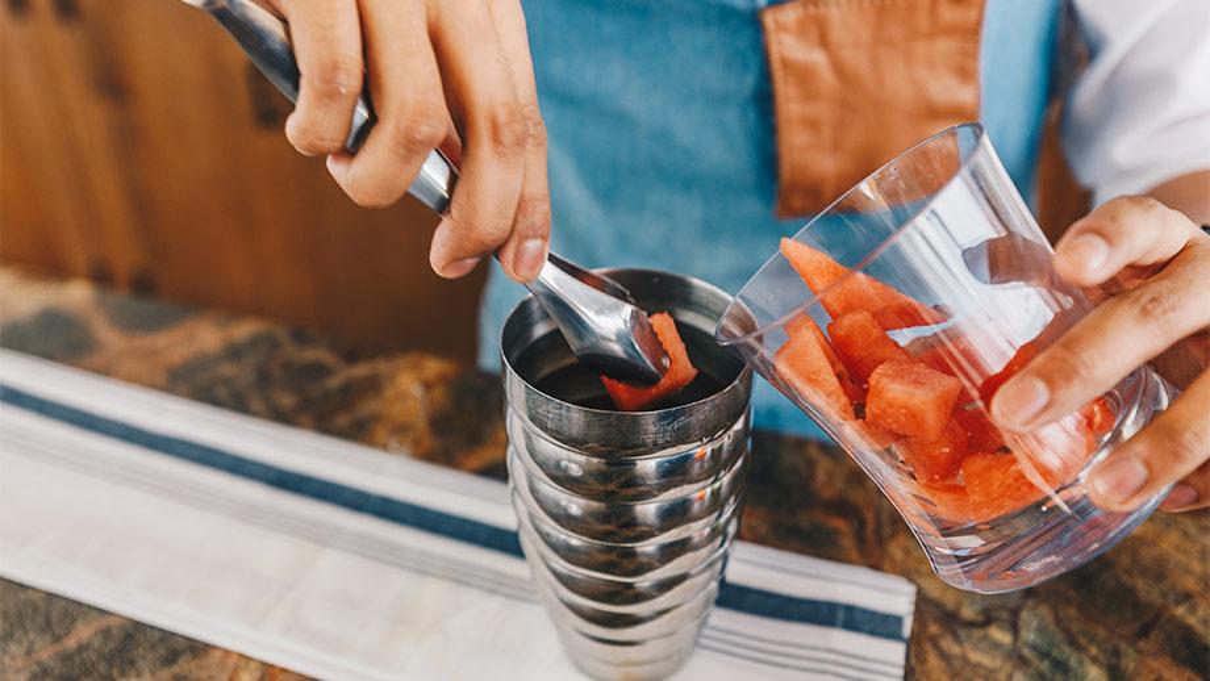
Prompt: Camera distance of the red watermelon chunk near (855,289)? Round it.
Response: 35 centimetres.

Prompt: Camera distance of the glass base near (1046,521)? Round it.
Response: 38 centimetres.

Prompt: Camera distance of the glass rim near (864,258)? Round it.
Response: 35 centimetres.

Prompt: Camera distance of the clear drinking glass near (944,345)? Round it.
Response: 36 centimetres.

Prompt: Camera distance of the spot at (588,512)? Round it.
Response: 41 centimetres.

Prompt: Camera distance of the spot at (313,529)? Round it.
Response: 52 centimetres.

